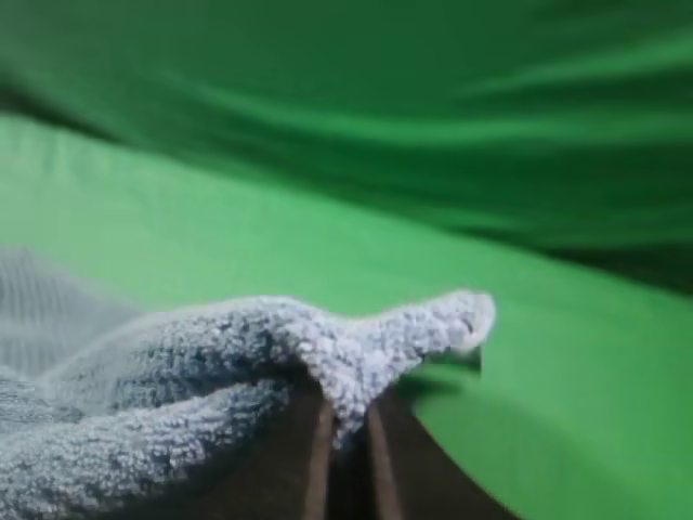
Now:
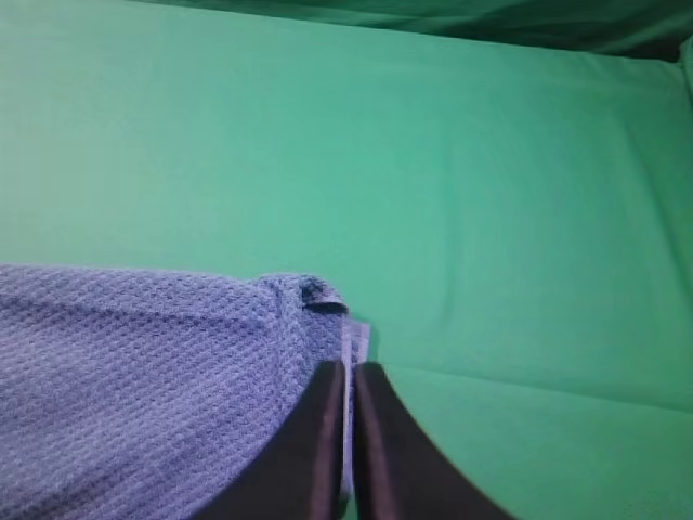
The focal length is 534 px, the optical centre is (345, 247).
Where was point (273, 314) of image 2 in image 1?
out of view
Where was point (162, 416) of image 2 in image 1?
out of view
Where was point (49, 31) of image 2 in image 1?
[120, 203]
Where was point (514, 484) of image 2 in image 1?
out of view
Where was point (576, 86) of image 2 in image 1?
out of view
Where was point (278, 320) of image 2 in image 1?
out of view
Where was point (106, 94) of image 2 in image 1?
[174, 296]
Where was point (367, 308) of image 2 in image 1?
out of view
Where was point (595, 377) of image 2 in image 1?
out of view
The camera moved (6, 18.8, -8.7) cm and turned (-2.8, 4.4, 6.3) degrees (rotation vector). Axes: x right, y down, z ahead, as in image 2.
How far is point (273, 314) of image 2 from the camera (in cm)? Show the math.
In image 1: out of view, so can't triangulate
Estimated depth ≈ 40.0 cm
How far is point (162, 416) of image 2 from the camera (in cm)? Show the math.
In image 1: out of view, so can't triangulate
Estimated depth ≈ 37.0 cm
